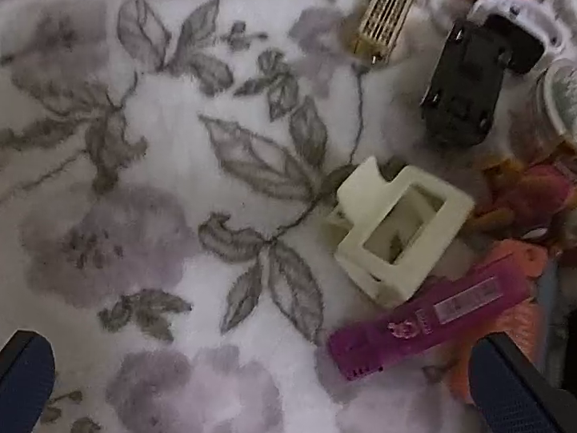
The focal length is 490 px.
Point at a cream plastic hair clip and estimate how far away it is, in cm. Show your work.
Position in the image: (393, 234)
Edges: (338, 190), (438, 260)
Apparent span = √((438 − 338)² + (260 − 190)²) = 122 px
Real span ≈ 4.6 cm
Distance from the camera = focal length × real span ÷ apparent span = 490 × 4.6 ÷ 122 = 18.5 cm
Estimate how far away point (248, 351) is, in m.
0.186
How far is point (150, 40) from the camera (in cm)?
24.5
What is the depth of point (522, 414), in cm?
8.2
